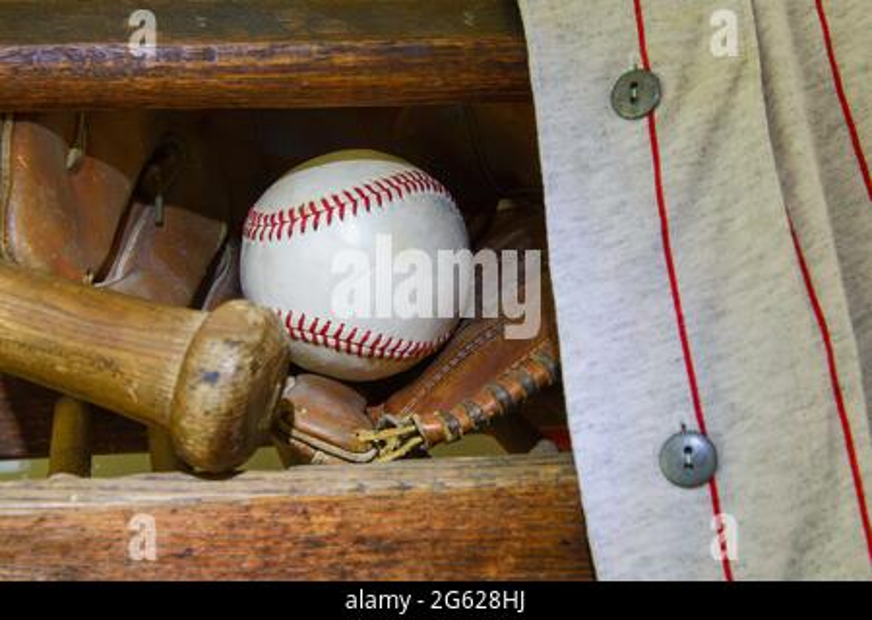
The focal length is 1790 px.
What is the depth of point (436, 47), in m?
0.539
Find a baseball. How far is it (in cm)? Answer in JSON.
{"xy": [357, 262], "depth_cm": 57.9}
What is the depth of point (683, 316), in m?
0.514
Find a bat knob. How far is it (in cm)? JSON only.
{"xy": [229, 386], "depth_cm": 49.9}
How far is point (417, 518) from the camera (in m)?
0.518
